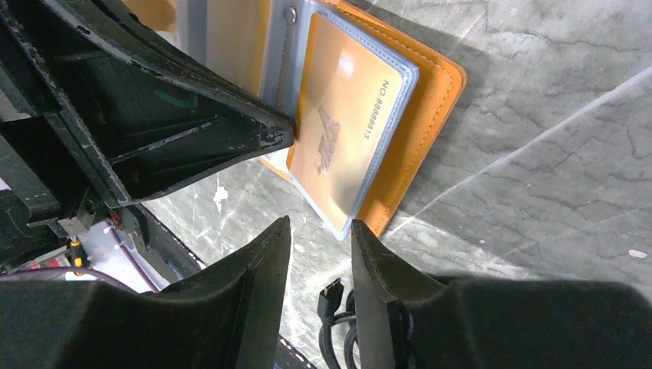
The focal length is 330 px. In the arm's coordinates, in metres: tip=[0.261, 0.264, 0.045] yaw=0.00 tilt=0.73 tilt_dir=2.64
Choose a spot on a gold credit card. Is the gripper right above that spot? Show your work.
Gold credit card: pixel (351, 82)
Going straight down, the gripper lands at: (341, 208)
Gap right in the image ~ 0.003 m
Gap up in the image ~ 0.060 m
Image right, in the arm's axes = (cos(yaw), sin(yaw)) = (cos(0.00), sin(0.00)) = (1.000, 0.000)
Image up, in the arm's axes = (-sin(yaw), cos(yaw)) = (0.000, 1.000)
Move = gap right * image right + gap up * image up = 0.003 * (1.000, 0.000) + 0.060 * (0.000, 1.000) = (0.003, 0.060) m
Goal = tip + move = (0.261, 0.264) + (0.003, 0.060) = (0.264, 0.324) m
Distance to move = sqrt(0.003**2 + 0.060**2) = 0.060 m
Lined up (within 0.02 m)? 0.060 >= 0.02, so no
